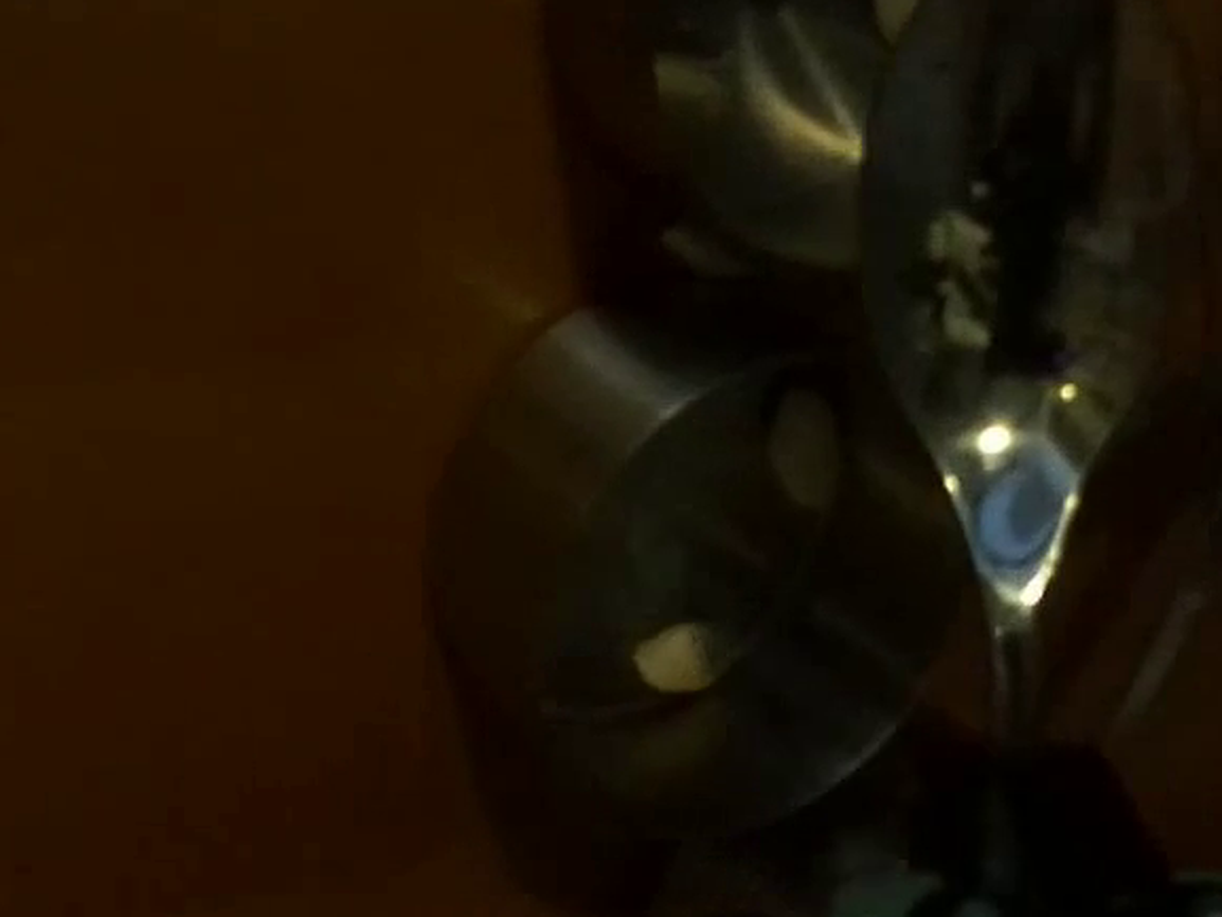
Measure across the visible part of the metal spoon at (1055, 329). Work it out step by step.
True span: about 3.0 cm
Edges: (873, 332), (1165, 328)
Apparent span = sqrt((1165 - 873)^2 + (332 - 328)^2) = 292 px
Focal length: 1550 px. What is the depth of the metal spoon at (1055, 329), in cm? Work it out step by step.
Depth = focal length * true span / apparent span = 1550 * 3.0 / 292 = 15.9 cm
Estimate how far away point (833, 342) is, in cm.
21.6
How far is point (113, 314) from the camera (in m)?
0.17
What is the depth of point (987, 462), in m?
0.16
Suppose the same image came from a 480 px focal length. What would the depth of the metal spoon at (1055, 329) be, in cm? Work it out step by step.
Depth = focal length * true span / apparent span = 480 * 3.0 / 292 = 4.9 cm
